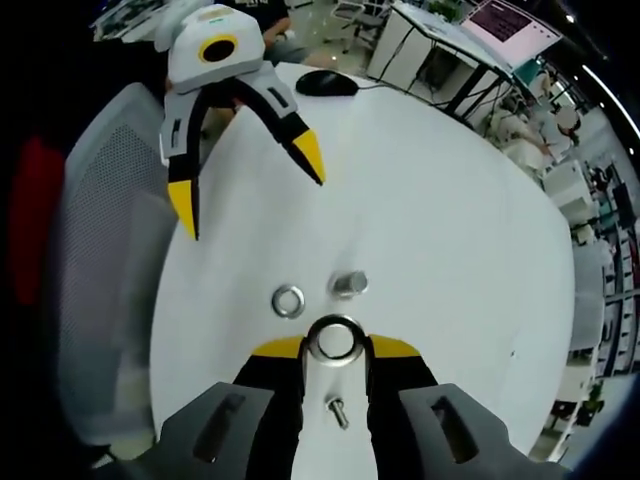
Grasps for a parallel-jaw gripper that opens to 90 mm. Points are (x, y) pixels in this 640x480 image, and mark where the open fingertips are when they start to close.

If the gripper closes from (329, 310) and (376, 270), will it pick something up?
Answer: Yes

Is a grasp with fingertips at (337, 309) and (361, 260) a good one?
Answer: Yes

